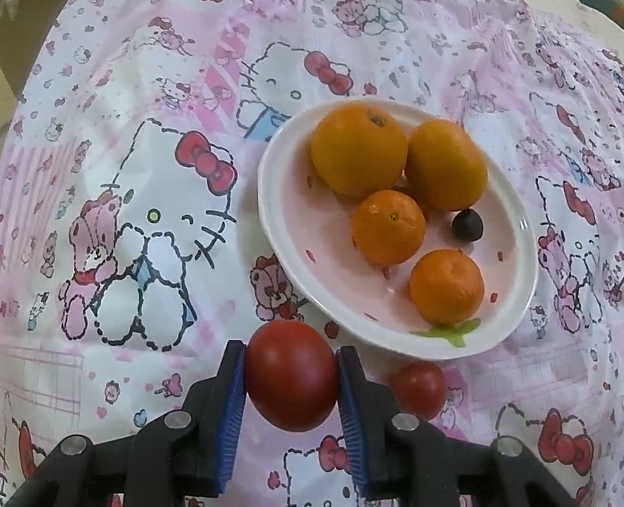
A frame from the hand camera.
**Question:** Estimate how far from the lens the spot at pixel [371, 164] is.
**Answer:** Around 20.0 centimeters.

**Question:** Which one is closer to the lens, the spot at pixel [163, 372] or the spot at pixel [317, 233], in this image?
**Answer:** The spot at pixel [163, 372].

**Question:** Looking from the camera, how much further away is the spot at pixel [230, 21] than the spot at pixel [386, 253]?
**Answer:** Around 8.8 centimeters.

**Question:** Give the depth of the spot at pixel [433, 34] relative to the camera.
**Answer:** Around 37.0 centimeters.

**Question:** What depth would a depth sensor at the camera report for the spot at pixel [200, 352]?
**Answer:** Around 16.0 centimeters.

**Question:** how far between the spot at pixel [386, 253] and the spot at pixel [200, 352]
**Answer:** Around 11.3 centimeters.

